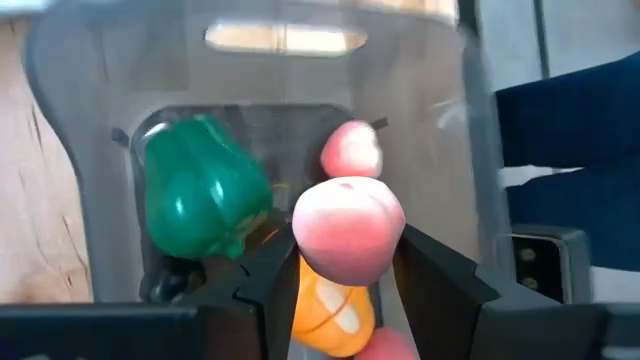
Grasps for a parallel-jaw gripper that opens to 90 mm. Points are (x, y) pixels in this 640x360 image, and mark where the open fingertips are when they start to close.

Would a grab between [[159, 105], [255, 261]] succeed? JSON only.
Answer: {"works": true}

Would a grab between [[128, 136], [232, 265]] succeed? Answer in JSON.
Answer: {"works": true}

